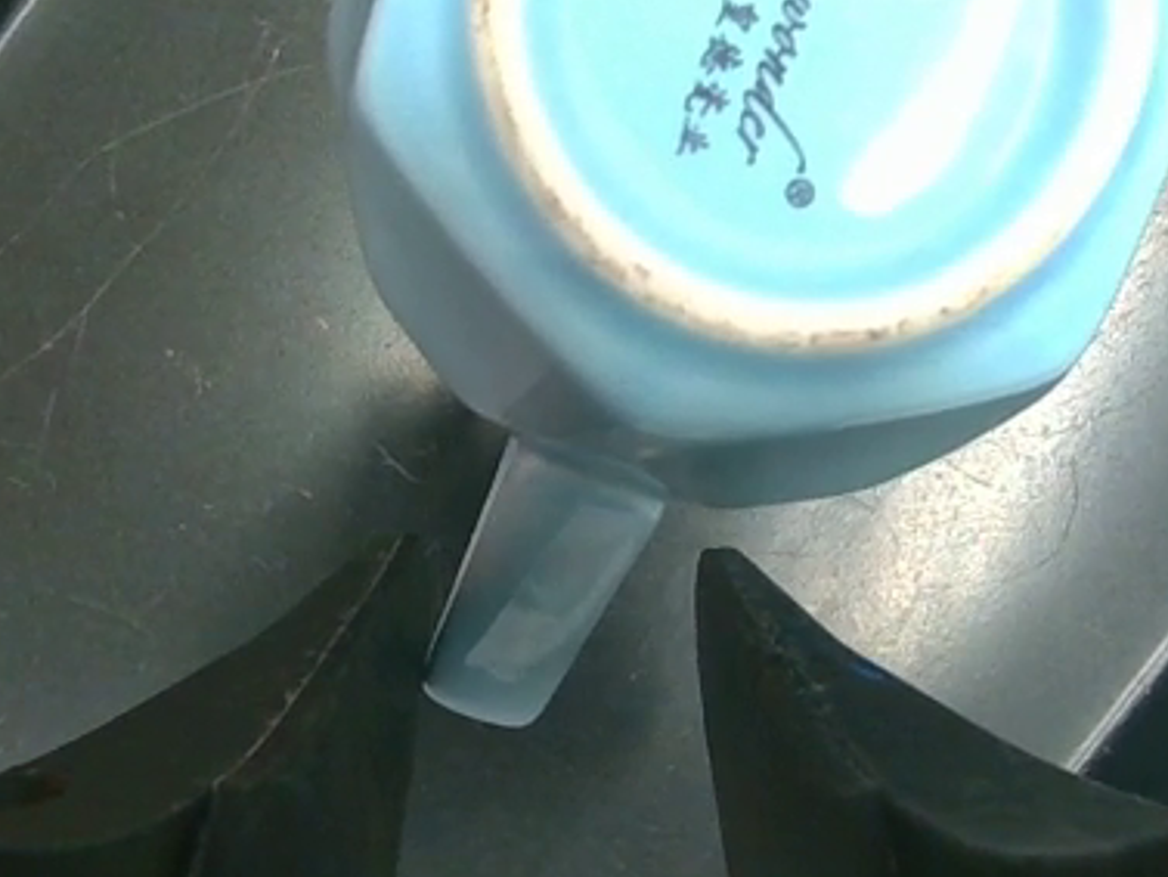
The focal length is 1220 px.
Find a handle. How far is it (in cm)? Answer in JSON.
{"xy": [565, 531], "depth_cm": 13.4}
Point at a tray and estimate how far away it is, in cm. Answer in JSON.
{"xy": [13, 379], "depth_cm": 19.2}
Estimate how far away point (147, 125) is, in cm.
18.9
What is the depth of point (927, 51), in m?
0.083
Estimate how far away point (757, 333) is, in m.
0.082
